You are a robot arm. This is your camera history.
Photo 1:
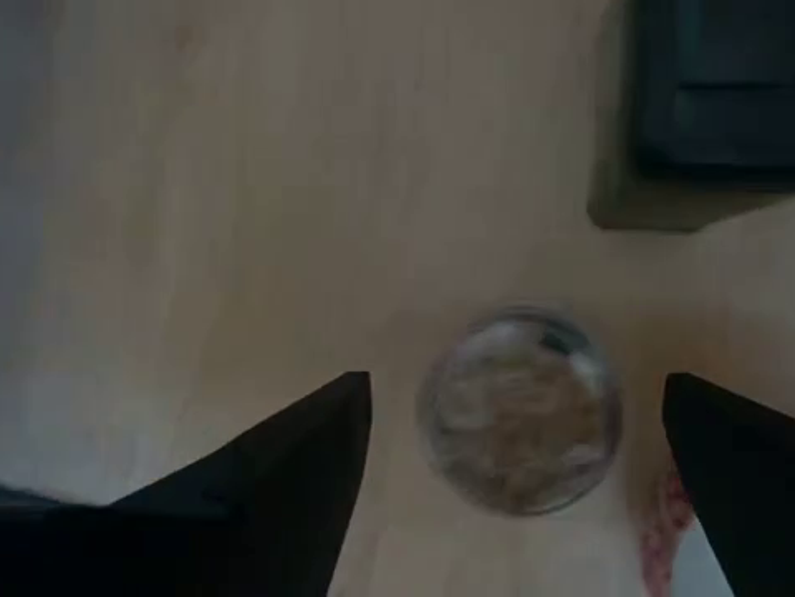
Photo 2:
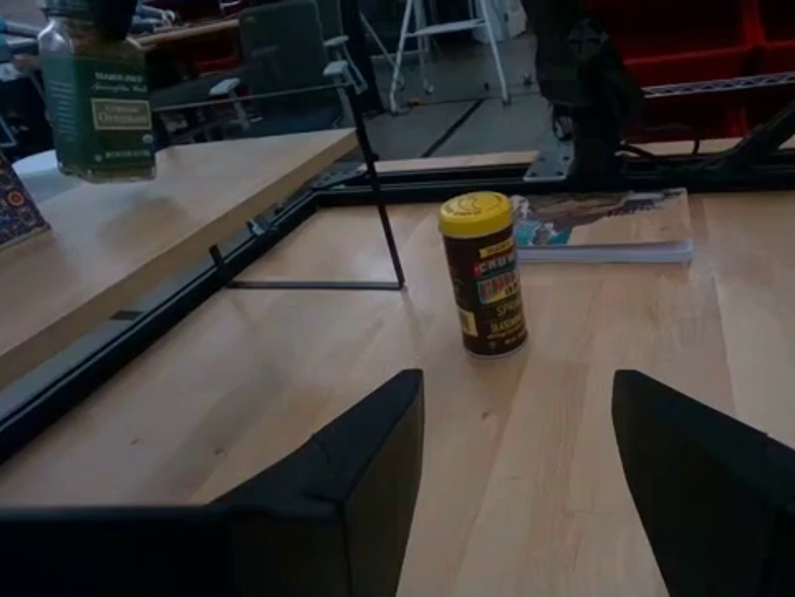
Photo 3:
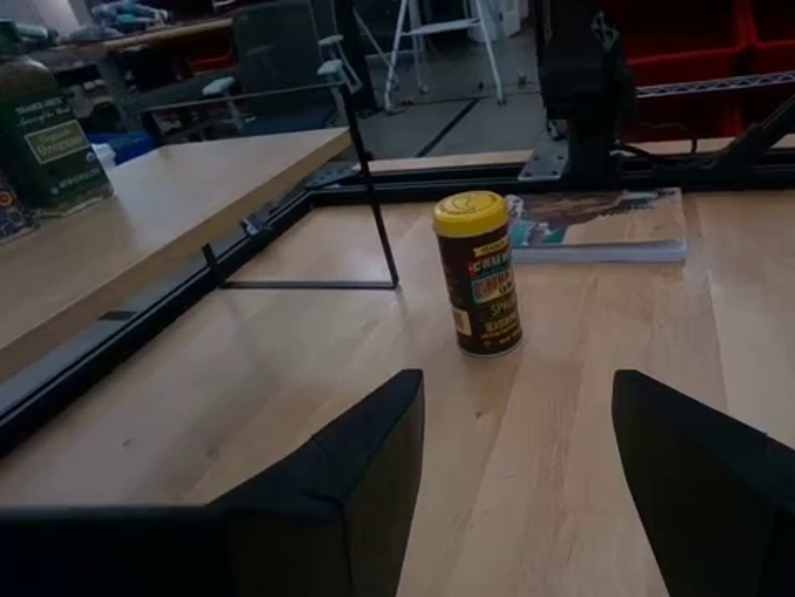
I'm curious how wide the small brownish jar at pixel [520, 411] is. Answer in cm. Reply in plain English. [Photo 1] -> The breadth of the small brownish jar at pixel [520, 411] is about 5.6cm.
